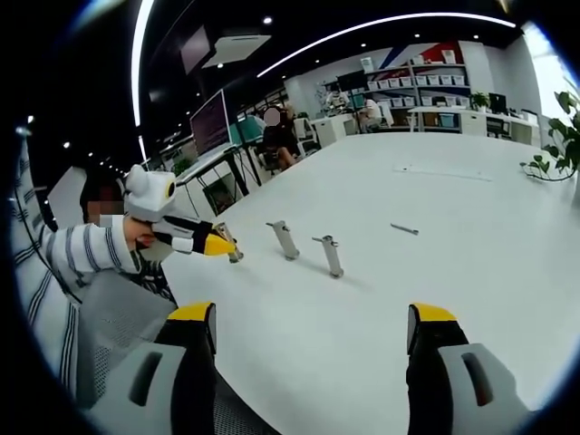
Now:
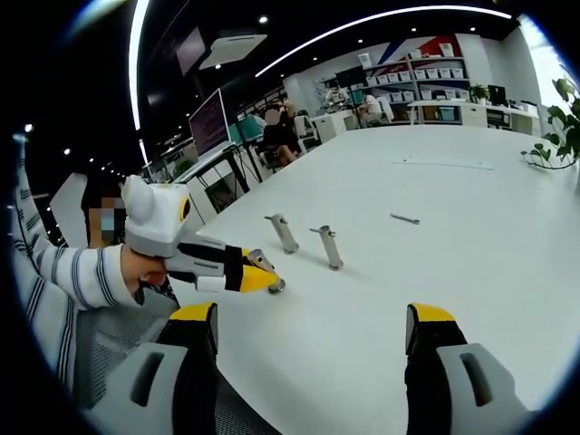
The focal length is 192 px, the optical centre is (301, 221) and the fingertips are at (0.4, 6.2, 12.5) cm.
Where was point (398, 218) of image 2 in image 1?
[397, 228]
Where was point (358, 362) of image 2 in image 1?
[358, 367]
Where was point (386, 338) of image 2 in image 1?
[386, 344]
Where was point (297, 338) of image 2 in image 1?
[298, 343]
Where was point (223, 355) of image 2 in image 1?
[222, 357]
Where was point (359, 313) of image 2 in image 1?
[359, 320]
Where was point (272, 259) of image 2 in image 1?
[273, 266]
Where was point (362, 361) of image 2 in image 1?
[362, 366]
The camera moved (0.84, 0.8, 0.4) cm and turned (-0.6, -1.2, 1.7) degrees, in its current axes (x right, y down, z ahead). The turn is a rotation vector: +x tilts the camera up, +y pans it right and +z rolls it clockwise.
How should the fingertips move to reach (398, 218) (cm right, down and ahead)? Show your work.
Same point in image 1: (397, 228)
Lens distortion: small
Without the rotation = (397, 228) rotated by (0.6, 1.2, -1.7) degrees = (402, 223)
Parallax in y = 223 - 218 = 5 px, too small to triangulate
Depth ≈ 28.2 cm
Right of the camera ≈ 15.5 cm
Down from the camera ≈ -0.4 cm
Offset = (right, down, depth) - fingertips = (15.5, -0.4, 28.2) - (0.4, 6.2, 12.5) = (15.1, -6.6, 15.7) cm
Between the fingers? no
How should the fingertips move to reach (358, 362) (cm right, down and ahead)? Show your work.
Same point in image 1: (358, 367)
Lens distortion: too large to triangulate
Depth ≈ 13.5 cm
Right of the camera ≈ 5.2 cm
Down from the camera ≈ 13.0 cm
Offset = (right, down, depth) - fingertips = (5.2, 13.0, 13.5) - (0.4, 6.2, 12.5) = (4.8, 6.8, 1.0) cm
Between the fingers? no
